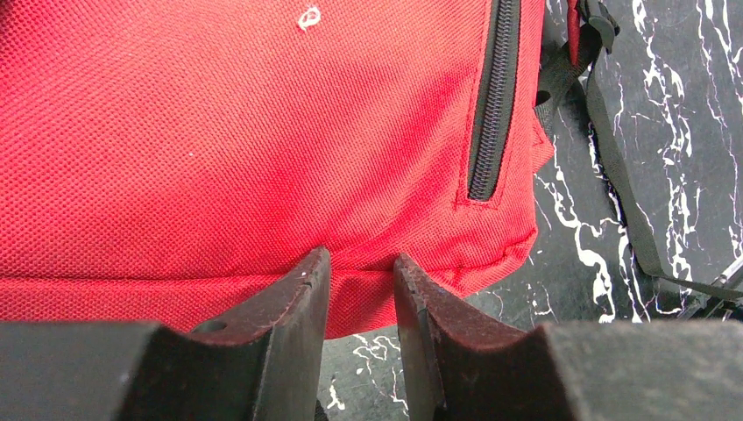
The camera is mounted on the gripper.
the coarse-woven red student bag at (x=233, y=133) left/right from fingers (cm; count right as positive) ... -4
